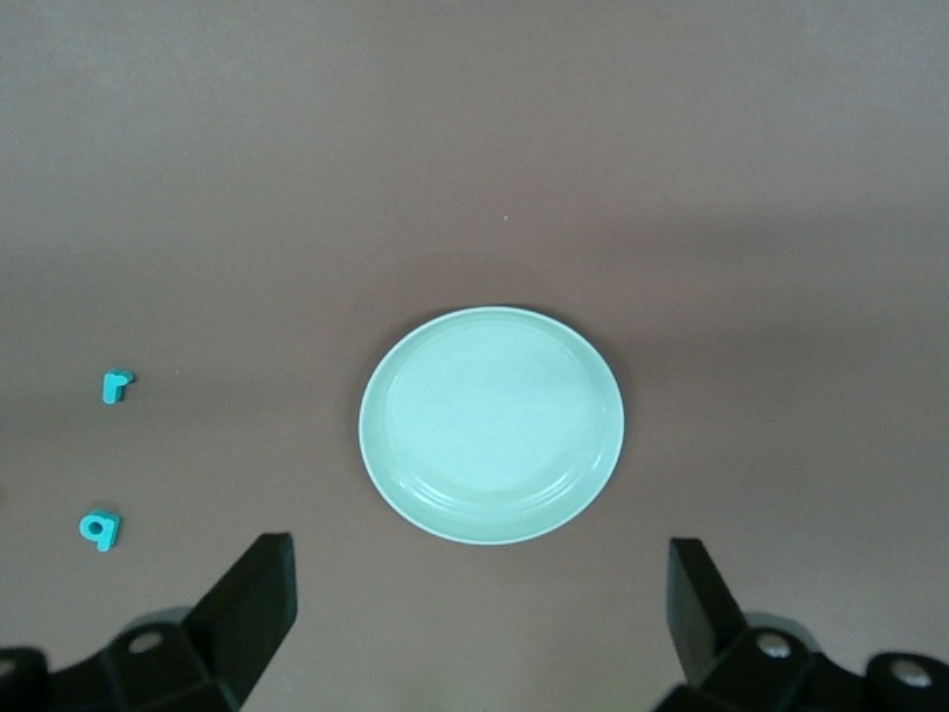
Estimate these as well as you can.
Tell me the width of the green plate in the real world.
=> 19.7 centimeters
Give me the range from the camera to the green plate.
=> 50.0 centimeters
